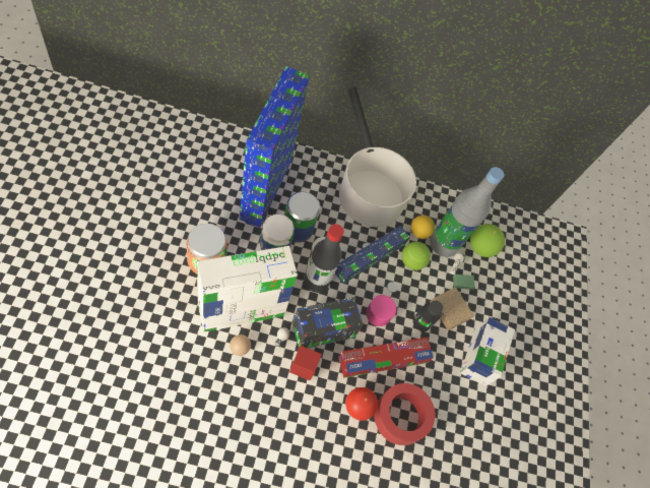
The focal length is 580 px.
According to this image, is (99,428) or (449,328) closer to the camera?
(99,428)

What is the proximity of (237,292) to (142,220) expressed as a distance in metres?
0.371

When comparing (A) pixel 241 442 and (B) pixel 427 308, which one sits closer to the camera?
(A) pixel 241 442

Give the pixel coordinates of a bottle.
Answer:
(324,260)

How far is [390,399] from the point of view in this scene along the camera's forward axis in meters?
1.168

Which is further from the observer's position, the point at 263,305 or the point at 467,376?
the point at 467,376

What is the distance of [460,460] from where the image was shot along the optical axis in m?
1.183

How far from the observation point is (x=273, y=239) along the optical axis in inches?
48.02

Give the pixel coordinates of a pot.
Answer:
[375,179]

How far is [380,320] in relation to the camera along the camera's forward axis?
125.9cm

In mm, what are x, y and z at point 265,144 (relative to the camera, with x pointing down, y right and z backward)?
(-186, -112, -1097)

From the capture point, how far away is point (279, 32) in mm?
1466

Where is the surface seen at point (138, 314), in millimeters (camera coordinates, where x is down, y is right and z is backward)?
(146, -384, -1209)

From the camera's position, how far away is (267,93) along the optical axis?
166.2 cm

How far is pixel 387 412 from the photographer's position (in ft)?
3.787

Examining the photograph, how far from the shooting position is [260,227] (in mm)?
1353

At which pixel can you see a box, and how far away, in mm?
(488, 352), 1220 mm

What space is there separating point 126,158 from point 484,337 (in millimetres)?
913

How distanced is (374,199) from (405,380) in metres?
0.452

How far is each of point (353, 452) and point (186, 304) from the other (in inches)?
18.11
